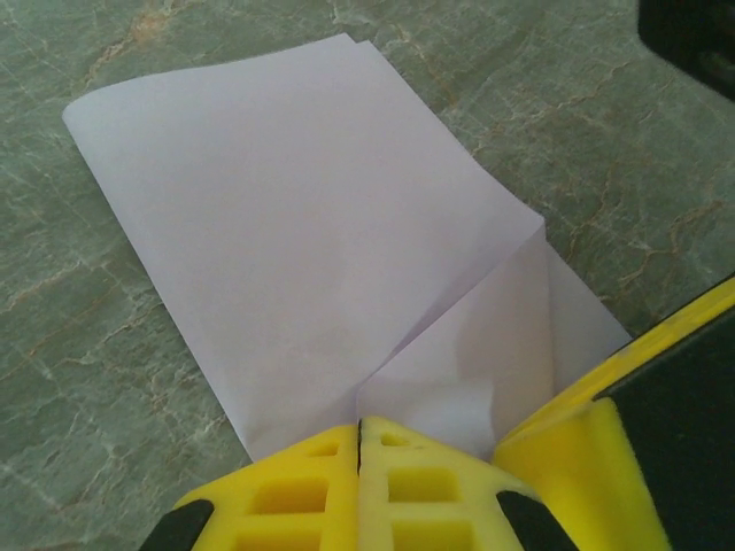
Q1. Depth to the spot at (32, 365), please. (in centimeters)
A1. Around 9.7 cm.

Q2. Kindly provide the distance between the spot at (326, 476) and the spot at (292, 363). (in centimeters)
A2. Around 3.6 cm.

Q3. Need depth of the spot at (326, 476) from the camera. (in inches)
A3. Around 2.8 in.

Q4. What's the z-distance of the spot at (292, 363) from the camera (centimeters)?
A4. Around 10.3 cm.

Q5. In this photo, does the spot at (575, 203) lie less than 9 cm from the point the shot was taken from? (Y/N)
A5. N.

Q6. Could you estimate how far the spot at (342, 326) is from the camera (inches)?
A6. Around 4.3 in.

